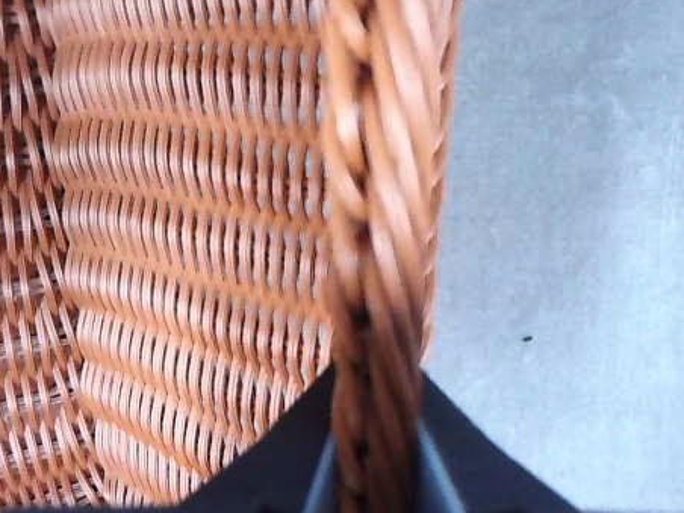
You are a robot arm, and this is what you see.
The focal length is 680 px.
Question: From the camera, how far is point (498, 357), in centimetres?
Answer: 34.5

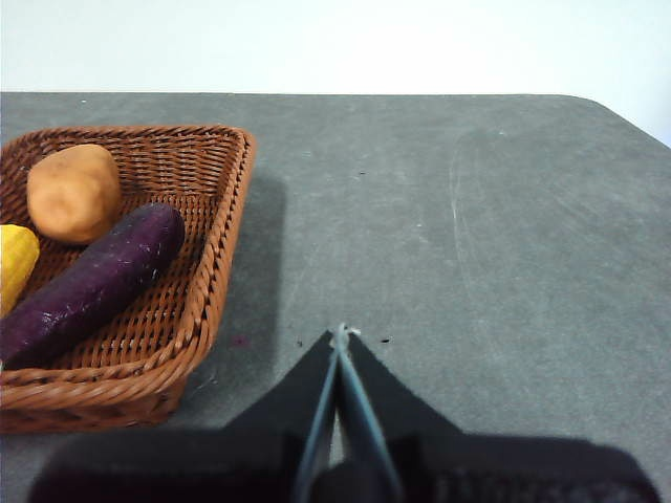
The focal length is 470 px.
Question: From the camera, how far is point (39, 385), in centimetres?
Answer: 18.0

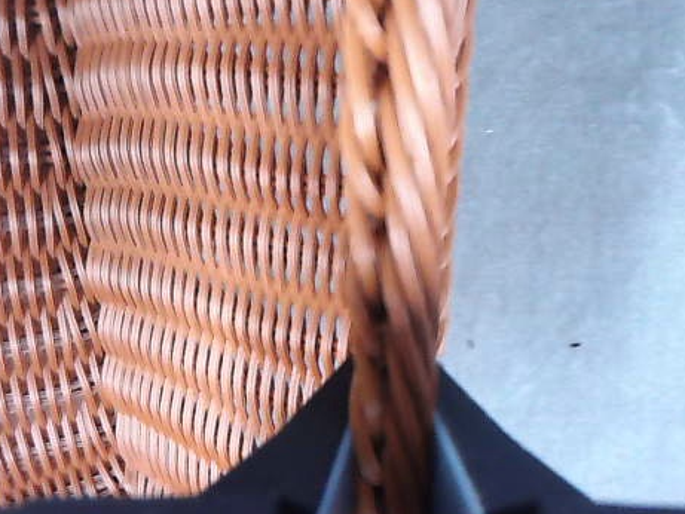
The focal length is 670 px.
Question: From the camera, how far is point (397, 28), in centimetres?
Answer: 9.0

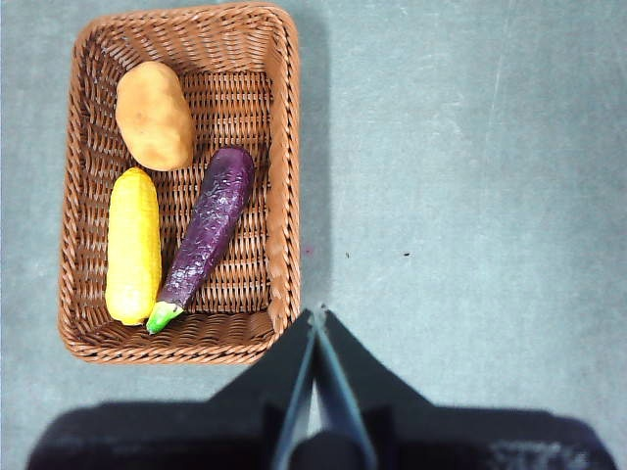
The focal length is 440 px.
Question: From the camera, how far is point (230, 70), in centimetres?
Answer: 41.5

